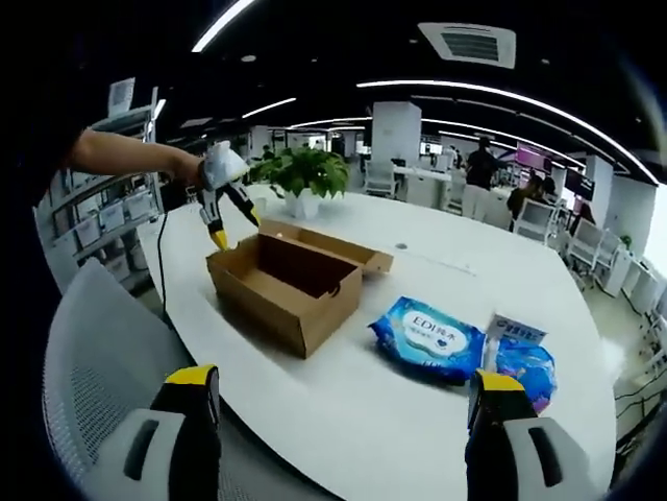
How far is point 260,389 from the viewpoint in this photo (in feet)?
0.844

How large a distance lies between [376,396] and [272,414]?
0.140m

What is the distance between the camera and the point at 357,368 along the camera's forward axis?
298 mm

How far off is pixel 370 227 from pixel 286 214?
390mm

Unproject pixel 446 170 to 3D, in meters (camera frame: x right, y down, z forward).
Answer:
(2.536, -2.385, 4.604)

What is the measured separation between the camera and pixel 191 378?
77 mm

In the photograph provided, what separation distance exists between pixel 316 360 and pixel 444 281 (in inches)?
14.14

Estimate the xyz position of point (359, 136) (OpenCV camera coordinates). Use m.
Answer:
(0.427, -3.518, 5.131)

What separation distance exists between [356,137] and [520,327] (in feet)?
19.878

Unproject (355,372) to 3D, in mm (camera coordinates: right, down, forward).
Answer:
(19, 150, 293)

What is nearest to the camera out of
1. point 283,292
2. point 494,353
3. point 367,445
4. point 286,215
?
point 367,445

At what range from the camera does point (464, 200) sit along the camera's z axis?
246.8cm

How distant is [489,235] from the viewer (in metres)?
0.804

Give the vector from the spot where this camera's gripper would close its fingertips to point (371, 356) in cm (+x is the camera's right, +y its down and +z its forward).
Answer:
(3.2, 8.0, 19.0)

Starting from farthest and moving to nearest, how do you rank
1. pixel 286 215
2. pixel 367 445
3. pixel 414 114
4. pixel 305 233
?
pixel 414 114
pixel 286 215
pixel 305 233
pixel 367 445

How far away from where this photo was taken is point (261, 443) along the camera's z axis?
19.8cm

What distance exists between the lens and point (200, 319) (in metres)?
0.366

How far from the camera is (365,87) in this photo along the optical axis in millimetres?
3518

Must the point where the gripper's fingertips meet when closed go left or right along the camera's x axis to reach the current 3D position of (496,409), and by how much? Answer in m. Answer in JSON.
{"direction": "right", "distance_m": 0.049}

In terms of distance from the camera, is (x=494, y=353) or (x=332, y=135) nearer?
(x=494, y=353)

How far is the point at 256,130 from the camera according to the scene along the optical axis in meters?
4.967

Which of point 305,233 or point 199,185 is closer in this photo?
point 199,185

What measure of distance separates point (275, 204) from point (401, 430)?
1149 mm

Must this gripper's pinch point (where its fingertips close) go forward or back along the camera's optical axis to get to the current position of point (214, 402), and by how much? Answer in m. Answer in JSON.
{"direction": "back", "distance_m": 0.053}

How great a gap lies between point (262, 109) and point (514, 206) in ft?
19.569

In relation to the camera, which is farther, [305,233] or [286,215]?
[286,215]

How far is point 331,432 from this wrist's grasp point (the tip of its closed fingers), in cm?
16.7
